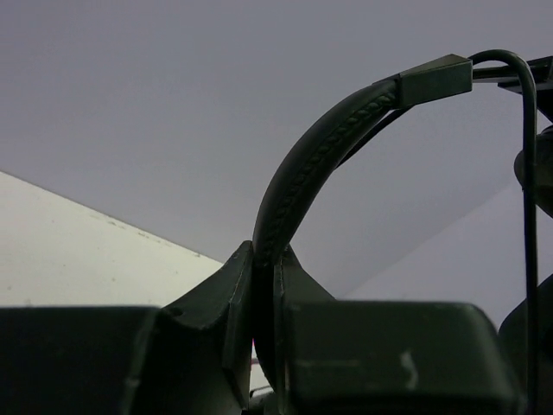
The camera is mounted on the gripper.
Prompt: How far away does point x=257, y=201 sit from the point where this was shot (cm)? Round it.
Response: ~82 centimetres

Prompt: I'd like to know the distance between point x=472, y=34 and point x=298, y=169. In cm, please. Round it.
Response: ~65 centimetres

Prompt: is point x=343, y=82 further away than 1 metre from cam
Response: no

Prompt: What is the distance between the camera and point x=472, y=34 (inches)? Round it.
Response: ~23 inches

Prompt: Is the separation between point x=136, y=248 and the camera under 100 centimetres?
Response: yes

